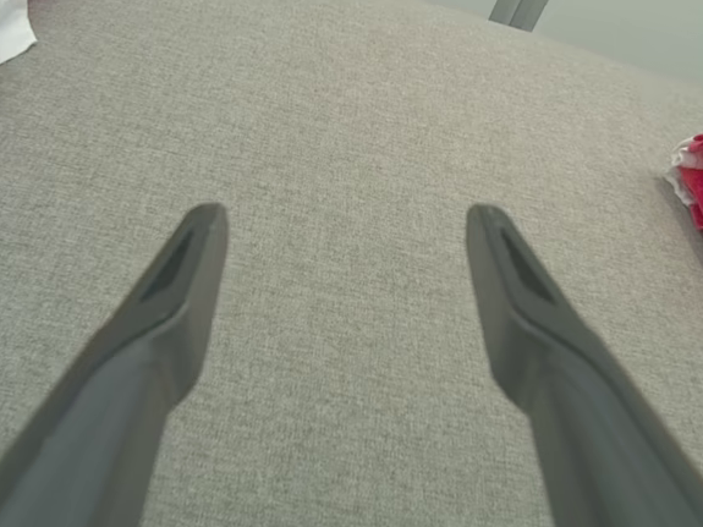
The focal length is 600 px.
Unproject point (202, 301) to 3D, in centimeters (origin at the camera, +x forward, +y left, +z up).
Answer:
(9.2, 2.3, -0.6)

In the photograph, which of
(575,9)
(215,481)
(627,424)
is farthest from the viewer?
(575,9)

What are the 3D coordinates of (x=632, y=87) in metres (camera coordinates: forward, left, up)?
(0.420, -0.201, 0.125)

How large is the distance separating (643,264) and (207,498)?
218 mm

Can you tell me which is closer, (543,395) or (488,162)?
(543,395)

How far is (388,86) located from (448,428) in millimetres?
192

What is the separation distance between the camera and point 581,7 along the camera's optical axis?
2.180 ft

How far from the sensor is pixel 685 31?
2.232 ft

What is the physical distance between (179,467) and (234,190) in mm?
110

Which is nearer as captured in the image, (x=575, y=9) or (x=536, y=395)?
(x=536, y=395)

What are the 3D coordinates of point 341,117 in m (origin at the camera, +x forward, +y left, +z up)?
(0.293, 0.005, 0.073)

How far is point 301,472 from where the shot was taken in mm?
189

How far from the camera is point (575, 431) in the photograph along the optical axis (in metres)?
0.075

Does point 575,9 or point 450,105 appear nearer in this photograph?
point 450,105

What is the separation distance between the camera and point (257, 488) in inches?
7.19

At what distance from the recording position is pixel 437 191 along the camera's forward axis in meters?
0.277

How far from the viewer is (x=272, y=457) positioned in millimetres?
188

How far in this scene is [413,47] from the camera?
1.193 feet

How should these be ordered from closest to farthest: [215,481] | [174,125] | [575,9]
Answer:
[215,481]
[174,125]
[575,9]

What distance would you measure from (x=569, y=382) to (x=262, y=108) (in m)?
0.232

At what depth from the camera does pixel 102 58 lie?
0.895 feet

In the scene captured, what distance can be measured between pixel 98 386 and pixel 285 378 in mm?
132
